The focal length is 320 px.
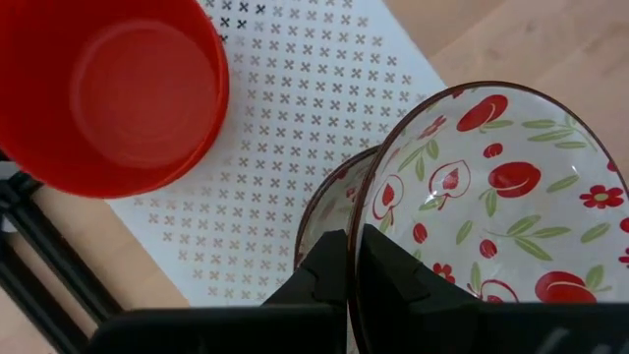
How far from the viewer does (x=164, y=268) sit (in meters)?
0.216

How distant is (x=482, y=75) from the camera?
1.218 ft

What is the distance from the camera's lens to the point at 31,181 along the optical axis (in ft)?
1.174

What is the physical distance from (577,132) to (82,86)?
0.870 feet

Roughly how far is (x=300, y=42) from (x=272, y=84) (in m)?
0.034

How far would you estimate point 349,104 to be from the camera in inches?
8.65

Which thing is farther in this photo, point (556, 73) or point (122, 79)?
point (556, 73)

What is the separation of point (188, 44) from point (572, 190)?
0.719 ft

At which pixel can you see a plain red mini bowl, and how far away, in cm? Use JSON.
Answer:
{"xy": [117, 88], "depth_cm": 20.0}

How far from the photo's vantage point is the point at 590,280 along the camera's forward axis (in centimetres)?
13.0

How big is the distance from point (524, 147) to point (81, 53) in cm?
24.9

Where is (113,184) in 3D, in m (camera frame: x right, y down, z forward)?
(-0.113, 0.002, 0.176)

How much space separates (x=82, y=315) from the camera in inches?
14.41

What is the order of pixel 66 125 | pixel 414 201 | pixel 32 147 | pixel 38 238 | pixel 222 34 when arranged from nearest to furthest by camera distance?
pixel 414 201 → pixel 32 147 → pixel 66 125 → pixel 222 34 → pixel 38 238

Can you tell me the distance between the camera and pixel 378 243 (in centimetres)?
8.8

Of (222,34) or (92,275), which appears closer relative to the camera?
(222,34)

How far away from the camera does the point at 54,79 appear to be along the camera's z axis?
18.8 cm

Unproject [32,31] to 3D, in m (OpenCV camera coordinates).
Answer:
(-0.156, -0.081, 0.173)
